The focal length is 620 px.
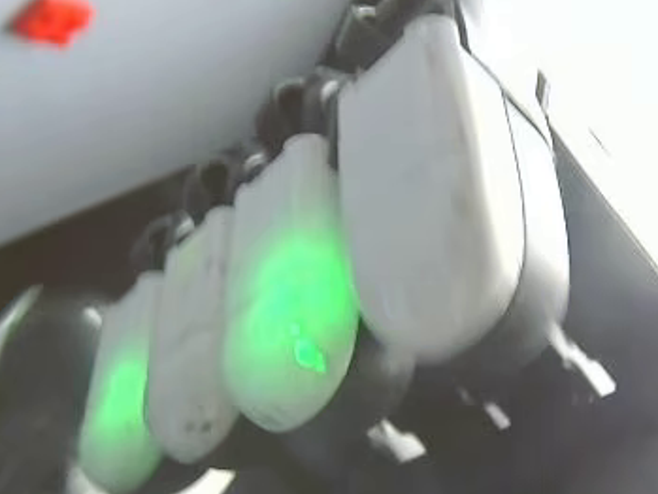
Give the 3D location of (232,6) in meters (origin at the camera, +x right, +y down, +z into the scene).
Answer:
(-0.077, -0.199, 0.580)

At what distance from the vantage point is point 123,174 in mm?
813

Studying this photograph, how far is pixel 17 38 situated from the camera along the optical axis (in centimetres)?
45.1

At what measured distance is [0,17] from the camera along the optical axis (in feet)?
1.38

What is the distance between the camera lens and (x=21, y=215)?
29.05 inches

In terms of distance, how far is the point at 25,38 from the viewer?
450mm

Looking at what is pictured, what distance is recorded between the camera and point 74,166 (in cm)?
69.8

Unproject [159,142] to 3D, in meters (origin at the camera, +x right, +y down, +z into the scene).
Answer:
(-0.189, -0.115, 0.780)

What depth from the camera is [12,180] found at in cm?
64.2

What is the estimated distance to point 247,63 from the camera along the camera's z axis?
71.8 centimetres

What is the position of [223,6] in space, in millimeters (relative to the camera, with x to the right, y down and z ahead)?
(-83, -195, 570)

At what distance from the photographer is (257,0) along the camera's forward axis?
0.60 m
